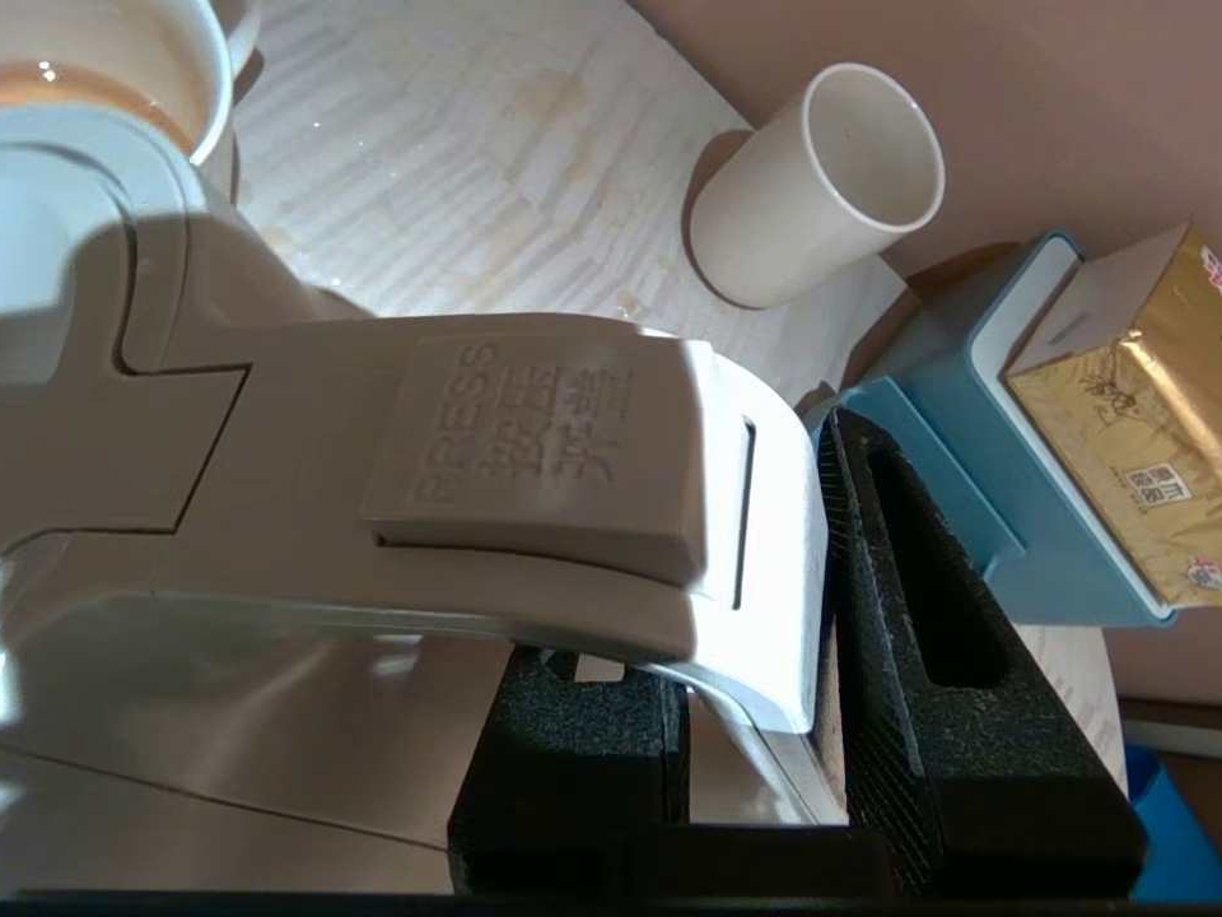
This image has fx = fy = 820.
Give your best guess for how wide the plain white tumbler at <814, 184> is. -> 6.5 centimetres
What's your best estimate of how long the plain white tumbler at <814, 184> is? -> 11.9 centimetres
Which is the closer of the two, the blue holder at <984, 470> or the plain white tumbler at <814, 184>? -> the plain white tumbler
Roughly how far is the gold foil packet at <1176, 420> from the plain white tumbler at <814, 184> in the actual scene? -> 16.5 centimetres
